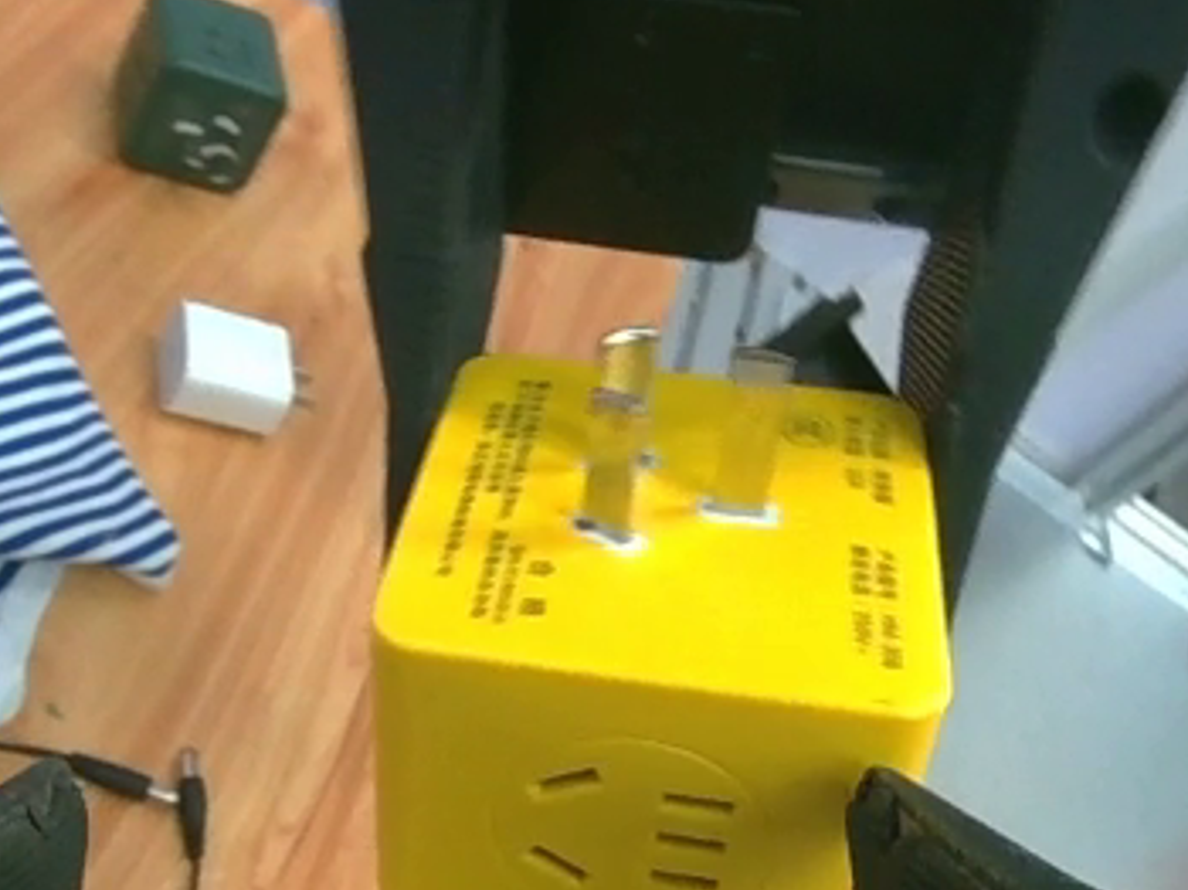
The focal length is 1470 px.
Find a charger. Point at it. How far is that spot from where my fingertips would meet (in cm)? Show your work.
Where the fingertips would meet: pixel (457, 775), depth ≈ 14.9 cm
Charger: pixel (663, 602), depth ≈ 15.3 cm
Forward = object depth − fingertip depth = 15.3 − 14.9 = 0.4 cm
Right of the fingertips ≈ 2.1 cm
Down from the fingertips ≈ -1.7 cm
Total distance = √(forward² + right² + down²) = √(0.4² + 2.1² + (-1.7)²) = 2.7 cm
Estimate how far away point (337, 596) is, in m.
0.54
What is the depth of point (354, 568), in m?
0.55
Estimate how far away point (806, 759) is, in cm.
14.8
